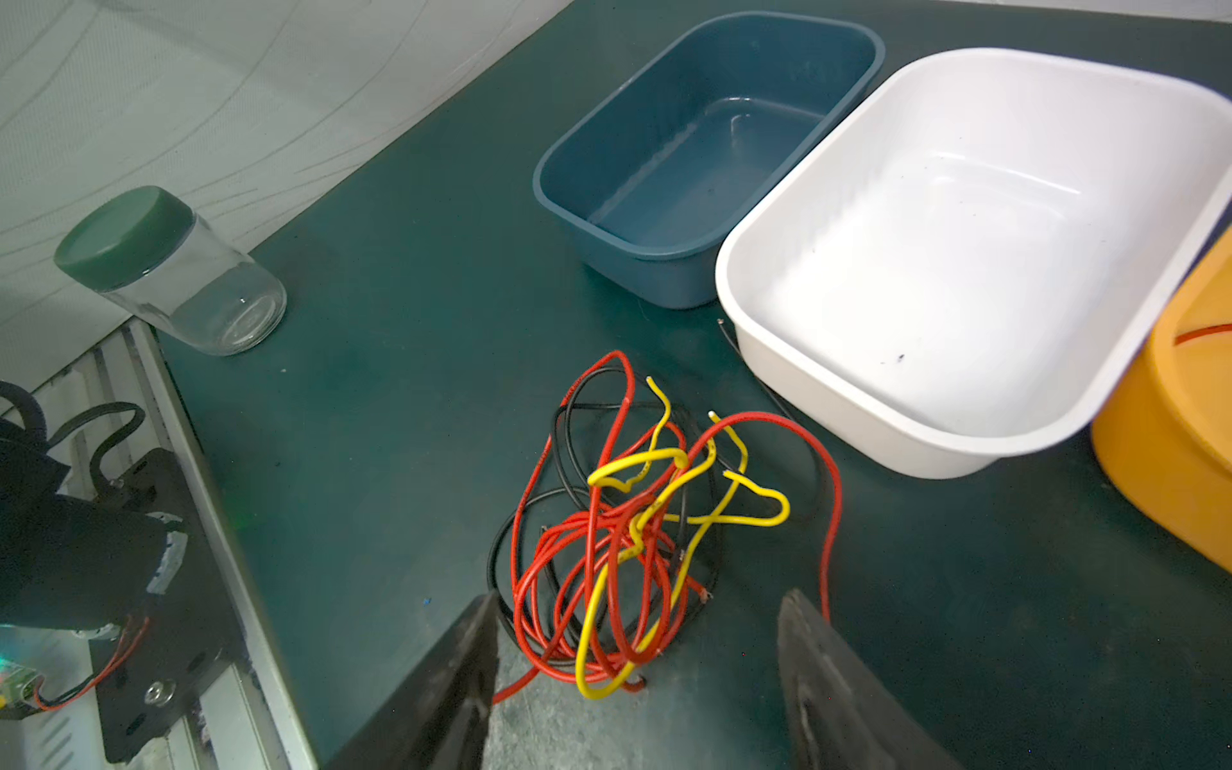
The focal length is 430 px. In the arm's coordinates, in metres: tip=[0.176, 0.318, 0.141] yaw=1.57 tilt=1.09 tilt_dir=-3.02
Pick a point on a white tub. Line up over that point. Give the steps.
White tub: pixel (951, 274)
Spot straight below the gripper: (697, 655)
Gap right in the picture: about 0.171 m
Gap up in the picture: about 0.183 m
Picture right, in the arm's axes = (cos(yaw), sin(yaw)) = (cos(1.57), sin(1.57)) = (0.001, 1.000)
Picture up, in the arm's axes = (-sin(yaw), cos(yaw)) = (-1.000, 0.001)
Move = gap right * picture right + gap up * picture up = 0.171 * (0.001, 1.000) + 0.183 * (-1.000, 0.001) = (-0.183, 0.171) m
Target = tip + move = (0.176, 0.318) + (-0.183, 0.171) = (-0.007, 0.489) m
Length of the move = sqrt((-0.183)^2 + 0.171^2) = 0.250 m
Lined up to begin with (within 0.02 m)? 0.250 >= 0.02, so no
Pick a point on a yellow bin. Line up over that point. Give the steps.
Yellow bin: pixel (1136, 434)
Spot straight below the gripper: (697, 655)
Gap right in the picture: about 0.182 m
Gap up in the picture: about 0.064 m
Picture right, in the arm's axes = (cos(yaw), sin(yaw)) = (cos(1.57), sin(1.57)) = (0.001, 1.000)
Picture up, in the arm's axes = (-sin(yaw), cos(yaw)) = (-1.000, 0.001)
Move = gap right * picture right + gap up * picture up = 0.182 * (0.001, 1.000) + 0.064 * (-1.000, 0.001) = (-0.064, 0.182) m
Target = tip + move = (0.176, 0.318) + (-0.064, 0.182) = (0.112, 0.500) m
Length of the move = sqrt((-0.064)^2 + 0.182^2) = 0.193 m
Lined up to begin with (within 0.02 m)? 0.193 >= 0.02, so no
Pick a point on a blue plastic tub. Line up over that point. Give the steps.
Blue plastic tub: pixel (652, 178)
Spot straight below the gripper: (697, 655)
Gap right in the picture: about -0.009 m
Gap up in the picture: about 0.330 m
Picture right, in the arm's axes = (cos(yaw), sin(yaw)) = (cos(1.57), sin(1.57)) = (0.001, 1.000)
Picture up, in the arm's axes = (-sin(yaw), cos(yaw)) = (-1.000, 0.001)
Move = gap right * picture right + gap up * picture up = -0.009 * (0.001, 1.000) + 0.330 * (-1.000, 0.001) = (-0.330, -0.009) m
Target = tip + move = (0.176, 0.318) + (-0.330, -0.009) = (-0.154, 0.309) m
Length of the move = sqrt((-0.330)^2 + (-0.009)^2) = 0.330 m
Lined up to begin with (within 0.02 m)? 0.330 >= 0.02, so no
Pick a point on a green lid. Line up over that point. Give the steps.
Green lid: pixel (130, 233)
Spot straight below the gripper: (697, 655)
Gap right in the picture: about -0.361 m
Gap up in the picture: about 0.234 m
Picture right, in the arm's axes = (cos(yaw), sin(yaw)) = (cos(1.57), sin(1.57)) = (0.001, 1.000)
Picture up, in the arm's axes = (-sin(yaw), cos(yaw)) = (-1.000, 0.001)
Move = gap right * picture right + gap up * picture up = -0.361 * (0.001, 1.000) + 0.234 * (-1.000, 0.001) = (-0.234, -0.361) m
Target = tip + move = (0.176, 0.318) + (-0.234, -0.361) = (-0.058, -0.043) m
Length of the move = sqrt((-0.234)^2 + (-0.361)^2) = 0.430 m
Lined up to begin with (within 0.02 m)? 0.430 >= 0.02, so no
